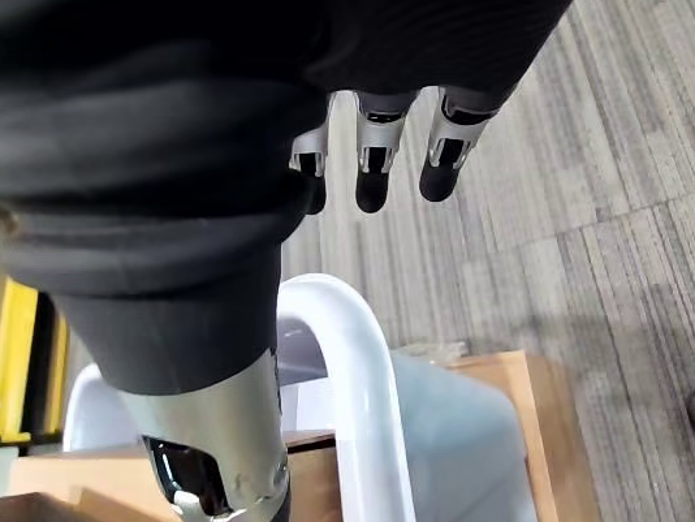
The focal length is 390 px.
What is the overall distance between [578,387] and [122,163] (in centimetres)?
62.0

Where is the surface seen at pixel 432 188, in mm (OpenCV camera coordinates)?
(35, -29, 166)

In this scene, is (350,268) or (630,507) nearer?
(630,507)

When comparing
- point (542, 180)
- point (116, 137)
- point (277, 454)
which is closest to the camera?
point (116, 137)

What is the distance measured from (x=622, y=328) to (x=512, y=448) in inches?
10.74

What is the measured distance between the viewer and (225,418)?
0.062 metres

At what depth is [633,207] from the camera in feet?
1.806

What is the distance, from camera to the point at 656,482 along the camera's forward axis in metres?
0.466

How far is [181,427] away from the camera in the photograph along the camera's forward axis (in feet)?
0.200

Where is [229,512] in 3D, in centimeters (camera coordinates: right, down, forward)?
(-2.3, 4.8, 7.2)

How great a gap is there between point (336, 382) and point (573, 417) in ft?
1.599

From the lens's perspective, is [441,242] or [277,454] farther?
[441,242]

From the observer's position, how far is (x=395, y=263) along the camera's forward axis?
29.75 inches

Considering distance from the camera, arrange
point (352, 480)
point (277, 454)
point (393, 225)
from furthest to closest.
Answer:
point (393, 225) > point (352, 480) > point (277, 454)

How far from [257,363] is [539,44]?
7.2 cm

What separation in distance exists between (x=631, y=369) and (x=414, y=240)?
0.372 meters

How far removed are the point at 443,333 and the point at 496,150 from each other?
31.6 centimetres

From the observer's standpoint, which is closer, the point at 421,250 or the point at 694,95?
the point at 694,95

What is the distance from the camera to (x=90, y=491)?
198 mm

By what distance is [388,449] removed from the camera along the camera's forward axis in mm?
153

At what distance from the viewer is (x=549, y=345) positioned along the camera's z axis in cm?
56.6

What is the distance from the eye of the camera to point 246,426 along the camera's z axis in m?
0.065

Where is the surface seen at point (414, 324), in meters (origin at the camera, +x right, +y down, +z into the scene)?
(0.119, 0.113, 0.701)
